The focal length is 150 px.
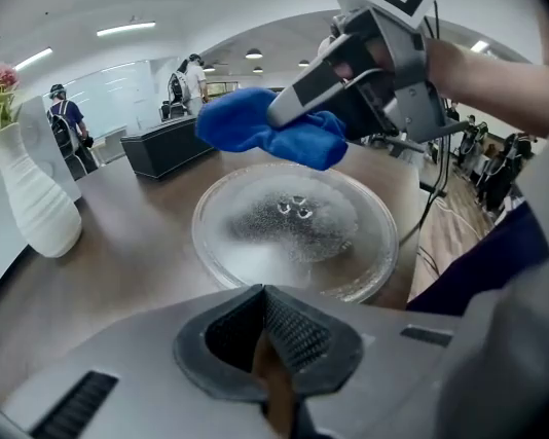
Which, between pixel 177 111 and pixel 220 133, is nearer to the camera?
pixel 220 133

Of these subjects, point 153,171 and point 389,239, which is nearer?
point 389,239

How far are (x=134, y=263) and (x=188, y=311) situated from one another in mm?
131

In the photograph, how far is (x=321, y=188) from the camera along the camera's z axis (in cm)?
23.4

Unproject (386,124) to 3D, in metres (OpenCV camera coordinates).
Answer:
(0.118, -0.096, 0.128)

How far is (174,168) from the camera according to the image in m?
0.281

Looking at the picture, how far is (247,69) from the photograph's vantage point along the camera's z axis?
3.431 meters

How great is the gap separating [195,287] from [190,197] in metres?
0.150

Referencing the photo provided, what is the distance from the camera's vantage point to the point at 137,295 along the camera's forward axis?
11.1 cm

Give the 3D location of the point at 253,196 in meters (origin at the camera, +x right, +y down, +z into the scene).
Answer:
(-0.030, -0.032, 0.216)

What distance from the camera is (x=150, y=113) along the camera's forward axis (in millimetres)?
2993

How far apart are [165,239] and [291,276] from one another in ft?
0.499

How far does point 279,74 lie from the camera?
353.0 centimetres

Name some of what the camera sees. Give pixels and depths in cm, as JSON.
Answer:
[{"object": "cloth", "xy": [269, 130], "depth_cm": 13.7}, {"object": "plate", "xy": [295, 244], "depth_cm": 16.1}]

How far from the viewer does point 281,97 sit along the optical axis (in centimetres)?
11.2

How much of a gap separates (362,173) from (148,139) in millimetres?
423

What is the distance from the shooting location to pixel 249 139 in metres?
0.141

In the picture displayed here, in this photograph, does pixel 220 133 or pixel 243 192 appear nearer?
pixel 220 133
